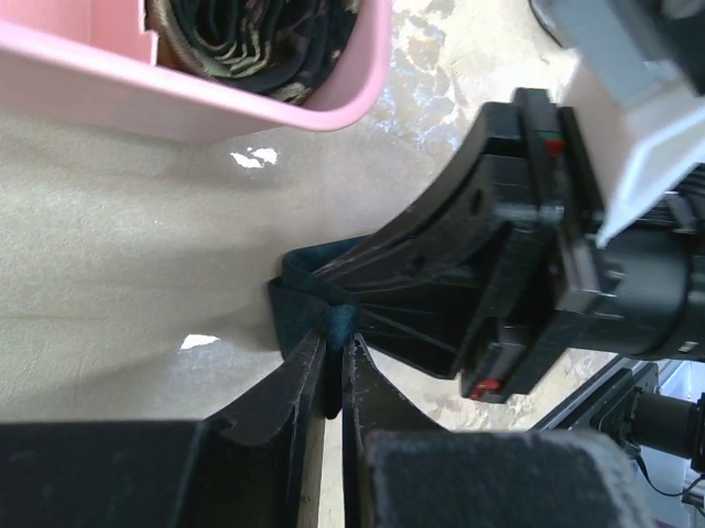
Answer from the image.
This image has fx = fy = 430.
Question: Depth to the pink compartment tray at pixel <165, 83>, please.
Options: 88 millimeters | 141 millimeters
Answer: 88 millimeters

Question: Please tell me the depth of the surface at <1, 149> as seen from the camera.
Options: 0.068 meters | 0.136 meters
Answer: 0.136 meters

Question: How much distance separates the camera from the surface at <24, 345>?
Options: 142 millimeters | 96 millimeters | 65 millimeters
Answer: 142 millimeters

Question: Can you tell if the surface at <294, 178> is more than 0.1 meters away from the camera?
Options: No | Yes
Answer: Yes

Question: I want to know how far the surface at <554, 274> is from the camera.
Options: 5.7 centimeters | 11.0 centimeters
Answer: 11.0 centimeters

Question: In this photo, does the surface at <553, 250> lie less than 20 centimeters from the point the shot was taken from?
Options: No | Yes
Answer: Yes

